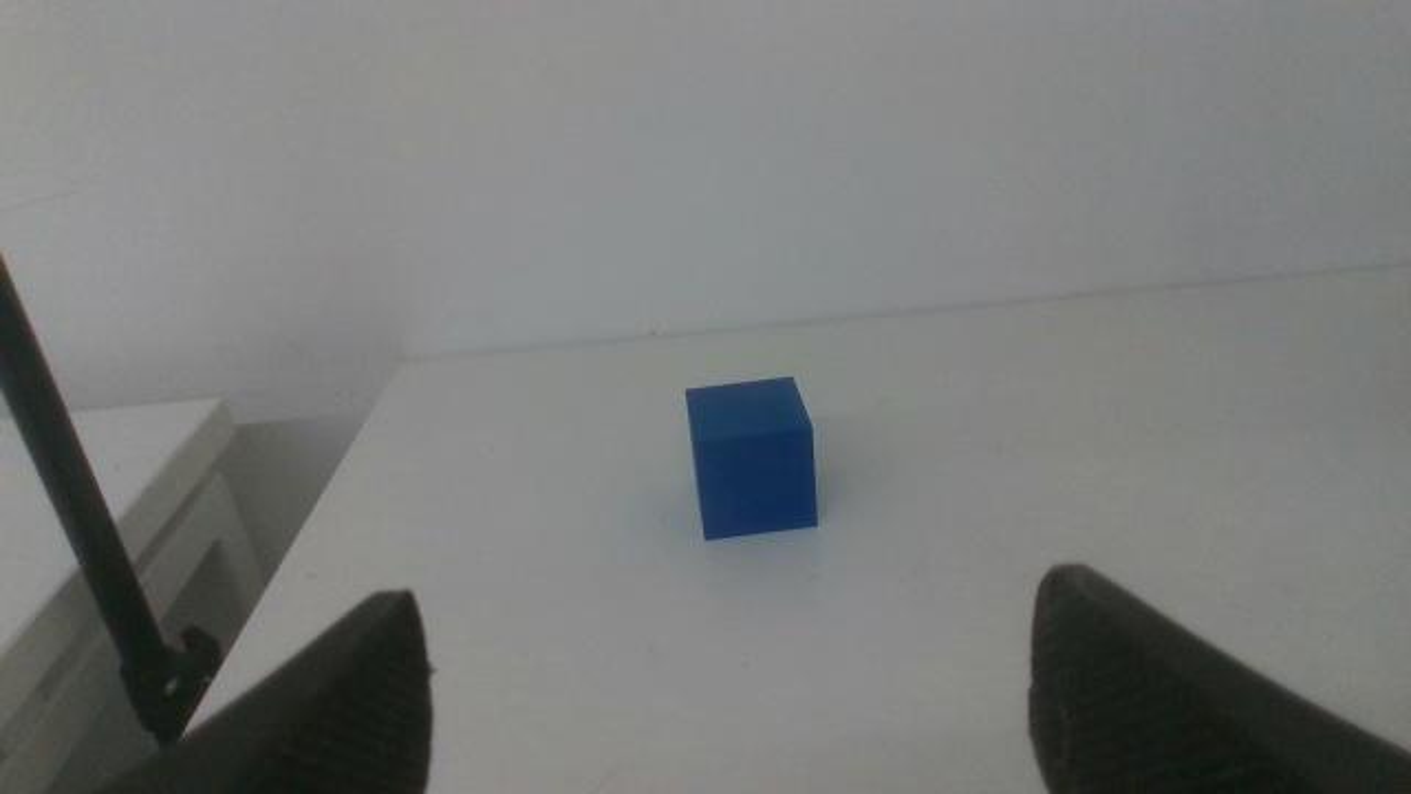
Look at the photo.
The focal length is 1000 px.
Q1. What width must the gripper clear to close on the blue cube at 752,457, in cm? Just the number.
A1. 5.0

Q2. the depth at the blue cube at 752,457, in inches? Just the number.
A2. 16.5

